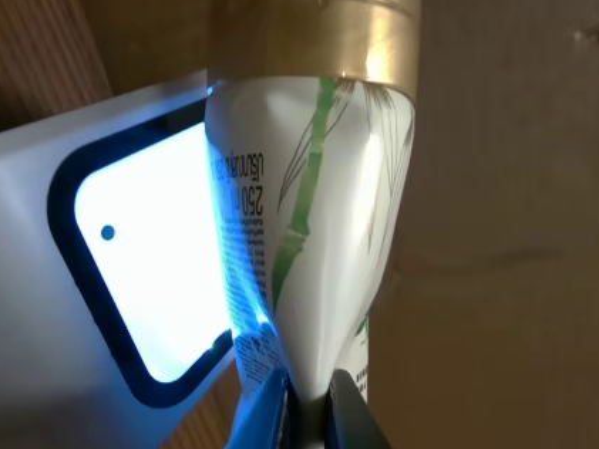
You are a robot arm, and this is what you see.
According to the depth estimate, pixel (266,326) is 8.9 centimeters from the camera.
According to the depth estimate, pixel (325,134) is 8.6 centimeters from the camera.
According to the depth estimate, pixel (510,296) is 24.7 centimeters from the camera.
